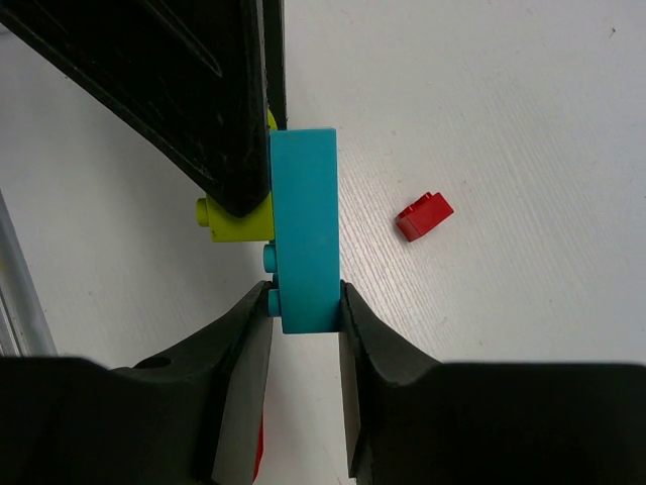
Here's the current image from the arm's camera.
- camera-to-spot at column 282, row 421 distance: 11.6 inches
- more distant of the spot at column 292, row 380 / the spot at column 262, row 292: the spot at column 292, row 380
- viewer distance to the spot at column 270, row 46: 5.2 inches
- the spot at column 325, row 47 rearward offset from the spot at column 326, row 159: 8.5 inches
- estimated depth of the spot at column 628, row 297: 12.6 inches
